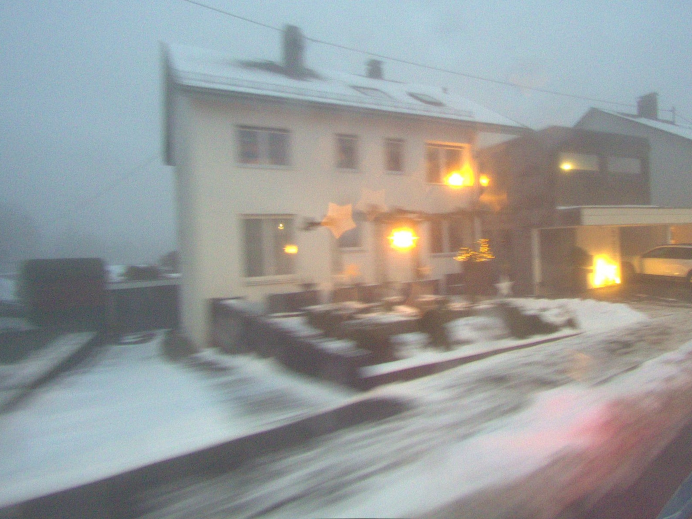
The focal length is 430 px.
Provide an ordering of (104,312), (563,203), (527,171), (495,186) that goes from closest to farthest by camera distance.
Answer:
(563,203)
(527,171)
(495,186)
(104,312)

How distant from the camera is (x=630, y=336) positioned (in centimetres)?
742

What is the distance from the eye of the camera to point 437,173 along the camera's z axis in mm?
19100

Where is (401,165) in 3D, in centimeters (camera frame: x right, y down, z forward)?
(225, -364, 1723)

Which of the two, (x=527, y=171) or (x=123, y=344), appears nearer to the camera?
(x=527, y=171)

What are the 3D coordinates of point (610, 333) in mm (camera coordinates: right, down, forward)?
(4783, 1283, 7537)

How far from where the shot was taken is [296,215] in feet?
48.2

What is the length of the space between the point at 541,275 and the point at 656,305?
12.7 feet

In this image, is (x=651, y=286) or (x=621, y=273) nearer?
(x=651, y=286)

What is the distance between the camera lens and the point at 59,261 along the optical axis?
70.0ft

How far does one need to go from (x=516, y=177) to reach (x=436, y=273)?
463 cm

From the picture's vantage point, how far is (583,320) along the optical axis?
945 cm

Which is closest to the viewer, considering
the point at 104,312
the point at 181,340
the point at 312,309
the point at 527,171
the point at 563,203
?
the point at 312,309

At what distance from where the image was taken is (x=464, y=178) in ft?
59.5

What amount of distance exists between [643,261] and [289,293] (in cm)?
1478

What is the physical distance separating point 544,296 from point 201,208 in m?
11.6

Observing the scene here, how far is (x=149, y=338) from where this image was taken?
764 inches

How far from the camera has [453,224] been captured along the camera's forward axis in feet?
60.1

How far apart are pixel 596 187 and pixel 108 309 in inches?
900

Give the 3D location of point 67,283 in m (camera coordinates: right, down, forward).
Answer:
(-13.71, 1.11, 21.85)

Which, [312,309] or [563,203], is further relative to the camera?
[563,203]

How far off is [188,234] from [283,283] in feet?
14.9

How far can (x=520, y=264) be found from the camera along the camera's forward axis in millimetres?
15682
